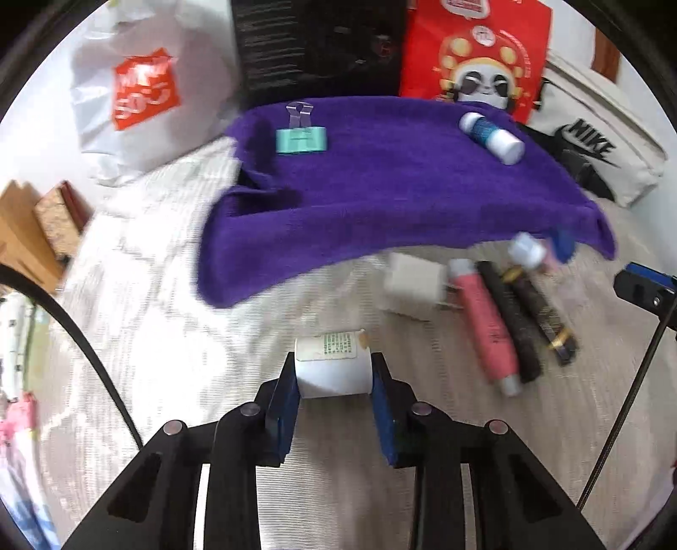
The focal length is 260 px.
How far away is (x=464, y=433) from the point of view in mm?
65

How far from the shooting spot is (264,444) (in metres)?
0.065

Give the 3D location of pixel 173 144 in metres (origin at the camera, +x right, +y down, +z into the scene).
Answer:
(-0.193, -0.180, 0.231)

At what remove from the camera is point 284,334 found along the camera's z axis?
137 millimetres

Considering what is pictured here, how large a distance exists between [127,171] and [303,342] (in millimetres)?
337

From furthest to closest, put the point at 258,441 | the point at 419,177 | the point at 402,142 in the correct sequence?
the point at 402,142
the point at 419,177
the point at 258,441

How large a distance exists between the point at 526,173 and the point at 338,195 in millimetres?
233

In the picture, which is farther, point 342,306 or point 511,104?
point 511,104

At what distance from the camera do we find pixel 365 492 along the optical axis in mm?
94

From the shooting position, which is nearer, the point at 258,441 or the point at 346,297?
the point at 258,441

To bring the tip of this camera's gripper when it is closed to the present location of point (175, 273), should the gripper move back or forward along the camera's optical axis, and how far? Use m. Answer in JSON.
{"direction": "forward", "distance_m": 0.032}

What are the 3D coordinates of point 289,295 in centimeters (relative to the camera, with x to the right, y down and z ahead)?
(-2.6, 0.2, 14.9)

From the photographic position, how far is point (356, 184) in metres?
0.193

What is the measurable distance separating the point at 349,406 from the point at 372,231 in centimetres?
9.6

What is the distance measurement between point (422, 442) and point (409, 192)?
178 millimetres

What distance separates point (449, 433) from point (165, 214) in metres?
0.263

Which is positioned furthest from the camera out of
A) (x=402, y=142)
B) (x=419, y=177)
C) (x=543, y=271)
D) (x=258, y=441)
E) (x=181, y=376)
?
(x=402, y=142)

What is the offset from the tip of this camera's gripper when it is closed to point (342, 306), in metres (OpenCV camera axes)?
(0.005, -0.027, 0.014)

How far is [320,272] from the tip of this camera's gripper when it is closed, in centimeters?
5.4

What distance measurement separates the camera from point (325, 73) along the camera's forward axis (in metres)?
0.239

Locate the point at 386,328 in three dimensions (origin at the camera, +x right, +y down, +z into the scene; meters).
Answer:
(0.028, 0.019, 0.137)

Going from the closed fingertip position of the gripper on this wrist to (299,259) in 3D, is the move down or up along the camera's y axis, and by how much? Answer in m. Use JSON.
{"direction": "up", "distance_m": 0.054}

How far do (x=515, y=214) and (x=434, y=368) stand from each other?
12.1cm

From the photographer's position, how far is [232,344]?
0.442 feet

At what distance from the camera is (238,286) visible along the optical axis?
0.479ft

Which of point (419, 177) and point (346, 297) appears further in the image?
point (419, 177)

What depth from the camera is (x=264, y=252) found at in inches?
5.54
